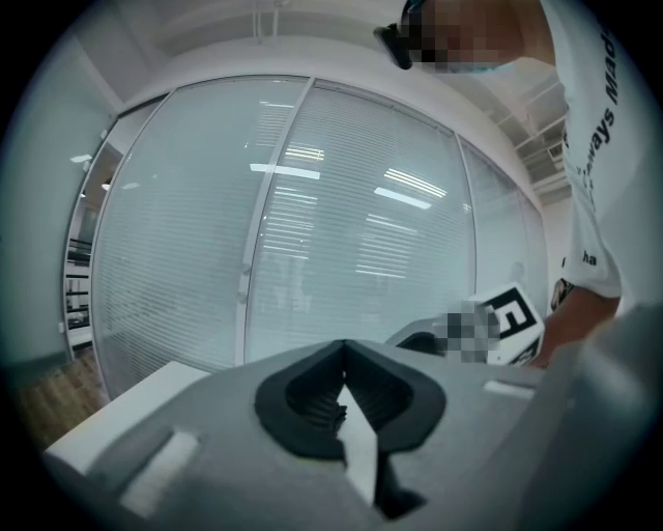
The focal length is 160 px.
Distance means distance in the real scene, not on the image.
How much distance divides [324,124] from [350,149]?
0.20 metres

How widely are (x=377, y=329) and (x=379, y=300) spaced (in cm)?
11.8

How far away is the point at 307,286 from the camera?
0.55m

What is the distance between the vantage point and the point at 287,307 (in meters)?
0.53

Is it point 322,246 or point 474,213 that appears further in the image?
point 474,213

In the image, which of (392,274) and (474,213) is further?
(474,213)

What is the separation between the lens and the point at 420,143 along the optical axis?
72.5 cm

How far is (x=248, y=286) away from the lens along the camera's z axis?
492 mm

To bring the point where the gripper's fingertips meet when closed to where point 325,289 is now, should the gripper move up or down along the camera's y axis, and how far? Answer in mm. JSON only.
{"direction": "down", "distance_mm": 35}

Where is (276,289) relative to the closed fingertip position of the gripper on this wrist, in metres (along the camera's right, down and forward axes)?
(-0.214, 0.032, 0.414)

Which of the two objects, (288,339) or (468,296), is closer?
(288,339)

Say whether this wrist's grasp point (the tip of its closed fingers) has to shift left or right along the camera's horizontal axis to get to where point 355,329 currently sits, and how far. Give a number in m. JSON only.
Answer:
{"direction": "right", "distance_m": 0.072}

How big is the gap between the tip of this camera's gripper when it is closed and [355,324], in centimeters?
49.6

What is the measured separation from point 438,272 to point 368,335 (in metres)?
0.45

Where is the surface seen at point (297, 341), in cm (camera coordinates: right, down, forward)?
(-13.4, 27.7, 52.5)

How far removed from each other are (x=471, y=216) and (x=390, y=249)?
0.67 metres

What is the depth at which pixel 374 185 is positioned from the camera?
0.63 m

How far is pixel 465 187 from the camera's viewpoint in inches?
30.24

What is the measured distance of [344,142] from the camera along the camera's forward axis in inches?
24.60

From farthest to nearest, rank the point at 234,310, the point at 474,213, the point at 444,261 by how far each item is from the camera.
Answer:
the point at 474,213
the point at 444,261
the point at 234,310

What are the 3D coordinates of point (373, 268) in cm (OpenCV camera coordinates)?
(15.0, 1.1, 60.0)

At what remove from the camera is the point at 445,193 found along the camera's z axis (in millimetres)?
720

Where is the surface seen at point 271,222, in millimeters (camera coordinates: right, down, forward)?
(-230, -157, 537)

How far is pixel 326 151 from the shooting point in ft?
1.98

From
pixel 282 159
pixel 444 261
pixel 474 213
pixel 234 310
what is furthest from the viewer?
pixel 474 213

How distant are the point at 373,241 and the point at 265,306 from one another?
1.555 ft

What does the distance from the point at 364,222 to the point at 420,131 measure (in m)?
0.82
